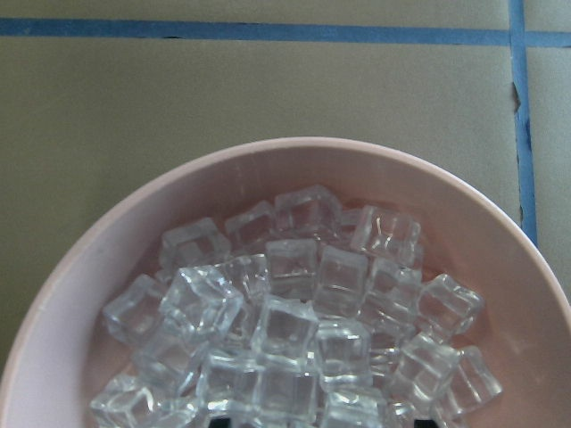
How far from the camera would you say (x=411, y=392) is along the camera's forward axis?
0.184 m

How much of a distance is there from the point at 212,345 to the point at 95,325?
49 mm

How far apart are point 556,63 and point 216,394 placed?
0.916 ft

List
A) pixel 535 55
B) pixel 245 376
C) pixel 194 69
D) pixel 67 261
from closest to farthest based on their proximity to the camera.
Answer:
pixel 67 261 → pixel 245 376 → pixel 194 69 → pixel 535 55

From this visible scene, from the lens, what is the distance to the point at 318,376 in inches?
6.89

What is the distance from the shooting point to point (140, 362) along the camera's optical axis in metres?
0.172

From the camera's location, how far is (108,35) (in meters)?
0.230

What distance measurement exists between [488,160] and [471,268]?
10.2cm

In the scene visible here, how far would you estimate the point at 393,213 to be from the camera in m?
0.179

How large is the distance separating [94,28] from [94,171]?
81 millimetres

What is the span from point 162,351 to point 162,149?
112mm

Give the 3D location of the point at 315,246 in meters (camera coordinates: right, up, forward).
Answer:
(0.013, -0.015, 0.184)

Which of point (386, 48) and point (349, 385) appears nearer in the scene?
point (349, 385)

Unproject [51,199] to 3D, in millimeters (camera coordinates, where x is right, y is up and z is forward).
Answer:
(-127, 7, 223)

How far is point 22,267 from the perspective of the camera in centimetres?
21.9

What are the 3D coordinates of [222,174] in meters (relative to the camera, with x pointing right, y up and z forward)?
(-0.023, 0.014, 0.147)

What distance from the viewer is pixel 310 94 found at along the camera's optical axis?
0.242 metres

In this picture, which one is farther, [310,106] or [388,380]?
[310,106]

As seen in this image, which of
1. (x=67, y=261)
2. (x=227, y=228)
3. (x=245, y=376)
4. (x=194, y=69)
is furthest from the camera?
(x=194, y=69)

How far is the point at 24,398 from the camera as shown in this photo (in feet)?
0.434

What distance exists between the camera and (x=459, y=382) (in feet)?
0.612

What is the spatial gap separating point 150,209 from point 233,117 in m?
0.109

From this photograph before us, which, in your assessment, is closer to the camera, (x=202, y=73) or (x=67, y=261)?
(x=67, y=261)
